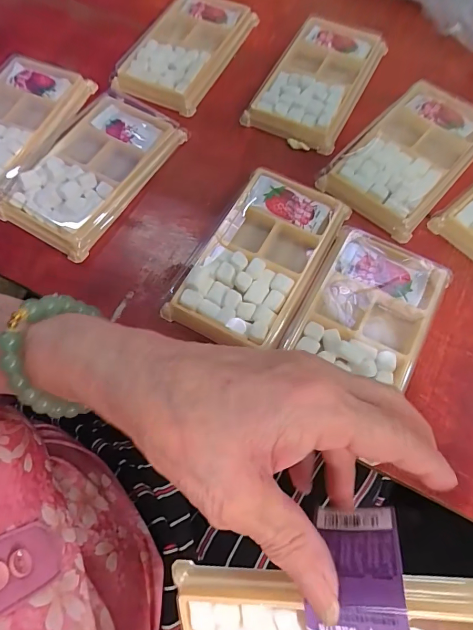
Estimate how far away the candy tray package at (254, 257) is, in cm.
26.5
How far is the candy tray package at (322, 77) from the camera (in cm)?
33.2
